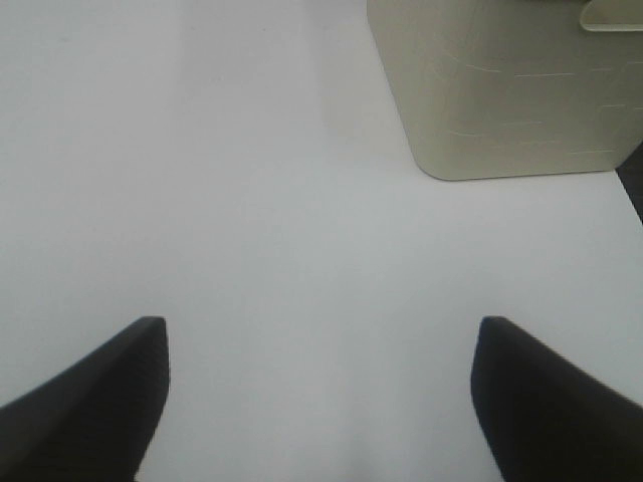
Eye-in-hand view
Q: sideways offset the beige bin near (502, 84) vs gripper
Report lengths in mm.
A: Right: 135 mm
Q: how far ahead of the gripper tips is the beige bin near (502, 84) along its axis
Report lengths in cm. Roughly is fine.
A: About 27 cm
